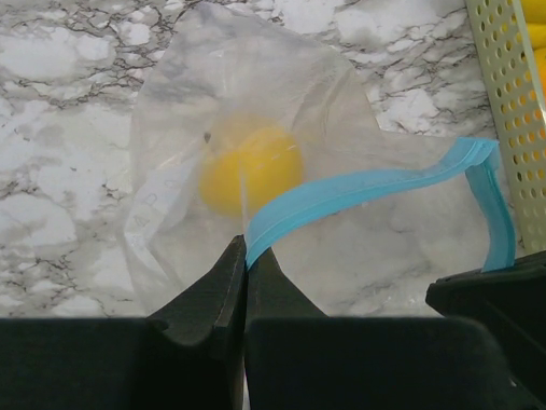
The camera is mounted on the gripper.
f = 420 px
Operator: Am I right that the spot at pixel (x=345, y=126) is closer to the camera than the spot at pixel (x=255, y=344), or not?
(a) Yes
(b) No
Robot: (b) No
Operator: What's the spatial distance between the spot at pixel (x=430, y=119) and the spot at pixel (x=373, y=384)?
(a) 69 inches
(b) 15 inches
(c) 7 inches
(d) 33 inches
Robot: (b) 15 inches
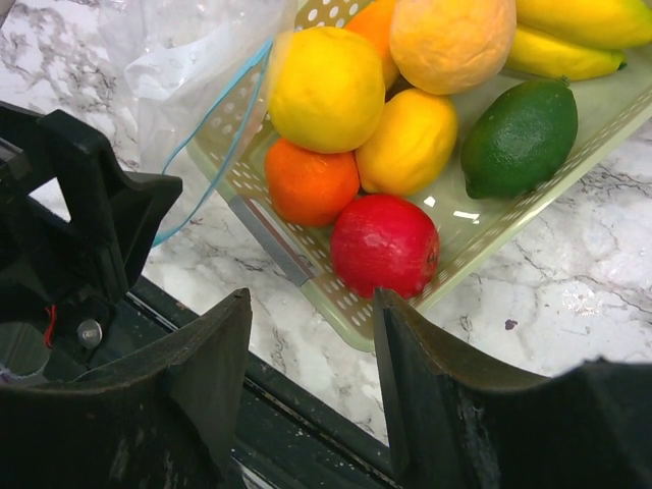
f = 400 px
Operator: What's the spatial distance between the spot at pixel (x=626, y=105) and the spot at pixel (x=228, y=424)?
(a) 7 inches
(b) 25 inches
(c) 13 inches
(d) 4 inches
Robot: (c) 13 inches
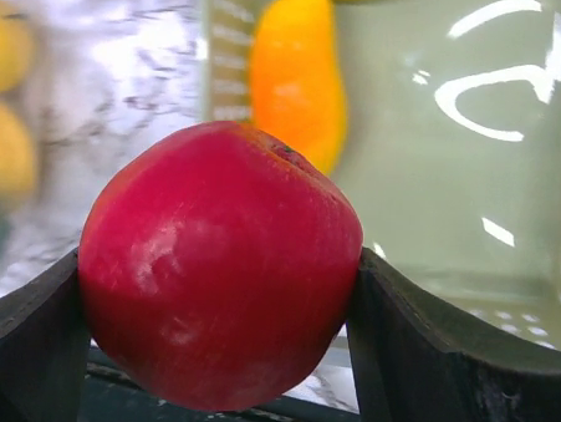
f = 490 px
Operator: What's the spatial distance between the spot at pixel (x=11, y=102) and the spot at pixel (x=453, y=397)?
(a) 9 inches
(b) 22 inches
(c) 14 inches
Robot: (c) 14 inches
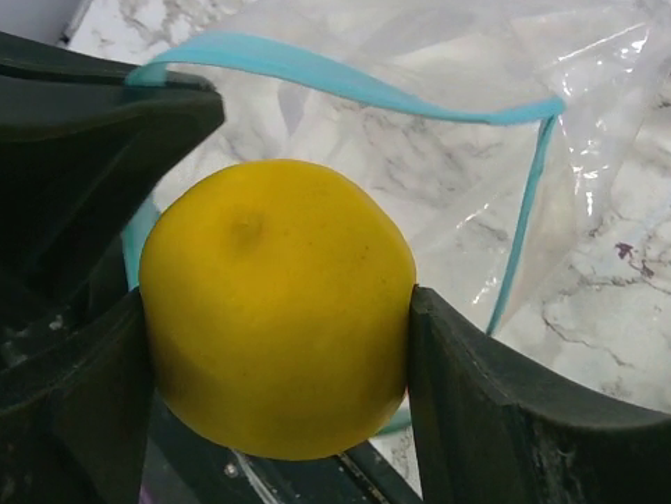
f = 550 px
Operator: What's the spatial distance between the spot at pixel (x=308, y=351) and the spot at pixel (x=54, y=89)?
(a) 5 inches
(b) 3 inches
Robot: (b) 3 inches
